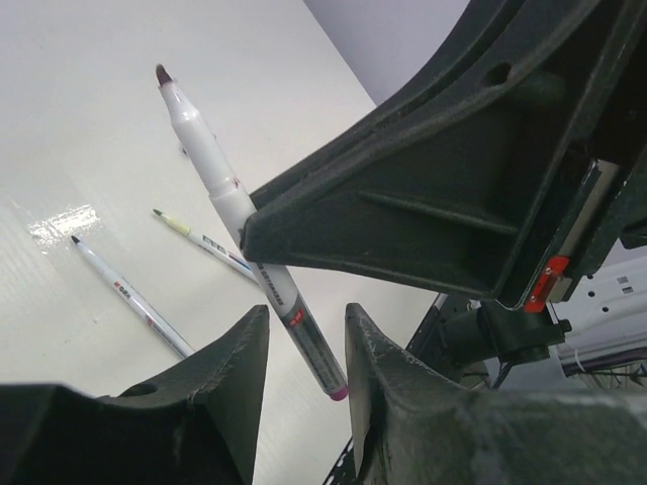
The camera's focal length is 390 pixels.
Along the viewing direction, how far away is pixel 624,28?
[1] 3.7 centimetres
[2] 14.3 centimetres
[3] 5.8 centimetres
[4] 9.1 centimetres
4
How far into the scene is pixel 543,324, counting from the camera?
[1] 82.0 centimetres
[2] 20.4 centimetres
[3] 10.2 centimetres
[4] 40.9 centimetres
4
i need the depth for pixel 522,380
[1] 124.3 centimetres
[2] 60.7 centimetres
2
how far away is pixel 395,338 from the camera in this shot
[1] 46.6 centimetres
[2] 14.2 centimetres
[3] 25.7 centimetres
1
